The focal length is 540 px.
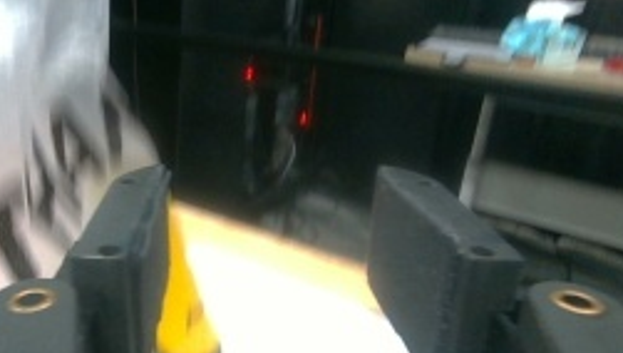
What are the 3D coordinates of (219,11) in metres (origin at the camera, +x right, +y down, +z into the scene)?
(-0.269, -0.478, 1.555)

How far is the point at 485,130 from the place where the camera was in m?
1.633

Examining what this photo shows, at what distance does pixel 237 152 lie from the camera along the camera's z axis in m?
1.818

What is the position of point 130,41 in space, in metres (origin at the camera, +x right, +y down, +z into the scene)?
(-0.483, -0.361, 1.391)

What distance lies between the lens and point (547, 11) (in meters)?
1.284

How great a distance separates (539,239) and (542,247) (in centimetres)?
2.7

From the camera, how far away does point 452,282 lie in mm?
81

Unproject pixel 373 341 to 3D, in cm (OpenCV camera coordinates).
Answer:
(4.6, 12.8, 42.4)

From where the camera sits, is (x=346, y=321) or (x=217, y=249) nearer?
(x=346, y=321)

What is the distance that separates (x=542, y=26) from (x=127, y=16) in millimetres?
1043

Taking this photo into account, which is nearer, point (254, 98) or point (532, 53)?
point (532, 53)

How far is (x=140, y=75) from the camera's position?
4.992 feet

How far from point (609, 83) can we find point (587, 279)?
96.3cm

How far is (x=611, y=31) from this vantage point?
162.2 cm

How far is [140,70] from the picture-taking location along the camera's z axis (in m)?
1.517

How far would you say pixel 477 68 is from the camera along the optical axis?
3.748 feet

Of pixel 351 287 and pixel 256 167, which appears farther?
pixel 256 167

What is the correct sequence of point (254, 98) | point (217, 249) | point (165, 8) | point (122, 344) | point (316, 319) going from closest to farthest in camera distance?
1. point (122, 344)
2. point (316, 319)
3. point (217, 249)
4. point (165, 8)
5. point (254, 98)

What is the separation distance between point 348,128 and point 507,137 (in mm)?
621

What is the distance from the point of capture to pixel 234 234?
1.854 feet

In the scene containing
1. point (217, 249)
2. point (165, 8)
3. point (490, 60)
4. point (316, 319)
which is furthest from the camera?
point (165, 8)

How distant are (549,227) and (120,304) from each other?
1.771 m

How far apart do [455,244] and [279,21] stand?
7.078ft
